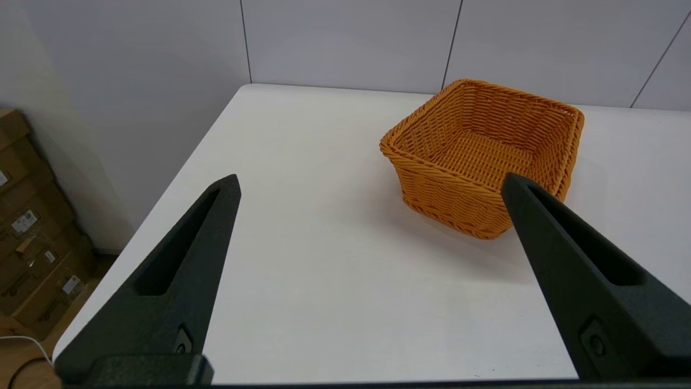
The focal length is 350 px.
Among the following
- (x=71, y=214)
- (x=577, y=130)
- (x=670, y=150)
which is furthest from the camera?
(x=71, y=214)

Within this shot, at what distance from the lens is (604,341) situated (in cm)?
7.3

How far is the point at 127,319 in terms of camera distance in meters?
0.07

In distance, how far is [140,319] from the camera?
66 mm

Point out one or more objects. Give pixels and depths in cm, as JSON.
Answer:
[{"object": "basket", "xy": [482, 153], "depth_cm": 54.9}]

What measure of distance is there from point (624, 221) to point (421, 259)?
29.8 centimetres

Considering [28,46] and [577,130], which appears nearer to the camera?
[577,130]

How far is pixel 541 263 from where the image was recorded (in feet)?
0.32

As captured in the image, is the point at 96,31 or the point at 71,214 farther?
the point at 71,214

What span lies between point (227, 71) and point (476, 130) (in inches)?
19.58

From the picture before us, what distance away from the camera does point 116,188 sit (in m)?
0.92

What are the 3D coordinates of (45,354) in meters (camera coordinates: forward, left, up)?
(0.980, 0.865, -0.439)

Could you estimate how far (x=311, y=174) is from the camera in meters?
0.48

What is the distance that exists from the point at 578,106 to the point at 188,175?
77.4 cm

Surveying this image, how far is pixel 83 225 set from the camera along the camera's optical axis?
104.5 cm

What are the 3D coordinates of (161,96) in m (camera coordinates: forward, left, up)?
(0.739, 0.405, 0.220)

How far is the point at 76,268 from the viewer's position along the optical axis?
1.09m

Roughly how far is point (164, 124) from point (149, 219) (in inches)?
18.85
